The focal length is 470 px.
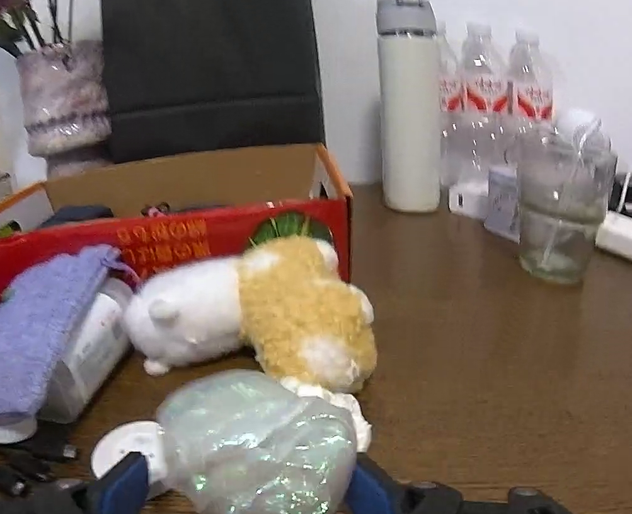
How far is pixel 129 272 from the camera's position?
252 mm

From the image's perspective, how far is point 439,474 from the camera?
0.545ft

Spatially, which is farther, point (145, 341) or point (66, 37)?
point (66, 37)

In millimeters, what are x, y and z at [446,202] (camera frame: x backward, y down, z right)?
(-523, -65, 149)

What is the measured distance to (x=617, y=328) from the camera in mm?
268

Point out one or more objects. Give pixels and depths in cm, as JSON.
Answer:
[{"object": "red box", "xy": [143, 245], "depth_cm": 27.3}, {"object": "iridescent bag", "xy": [261, 456], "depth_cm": 11.0}]

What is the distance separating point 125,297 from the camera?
0.23 meters

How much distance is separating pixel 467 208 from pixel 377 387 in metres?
0.31

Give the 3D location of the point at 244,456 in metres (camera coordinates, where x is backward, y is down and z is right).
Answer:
(-0.110, 0.050, -0.017)

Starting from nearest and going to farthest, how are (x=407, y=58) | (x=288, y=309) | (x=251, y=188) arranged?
(x=288, y=309) → (x=407, y=58) → (x=251, y=188)

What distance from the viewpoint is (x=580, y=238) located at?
1.028 feet

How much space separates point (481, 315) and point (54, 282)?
0.841 feet

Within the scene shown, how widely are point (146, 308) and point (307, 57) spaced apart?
1.136ft

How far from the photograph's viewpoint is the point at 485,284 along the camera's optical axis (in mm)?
326

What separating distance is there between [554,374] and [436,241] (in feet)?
0.65

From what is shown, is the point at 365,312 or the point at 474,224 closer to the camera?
the point at 365,312

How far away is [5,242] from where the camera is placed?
272 millimetres

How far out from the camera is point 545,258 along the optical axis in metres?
0.33
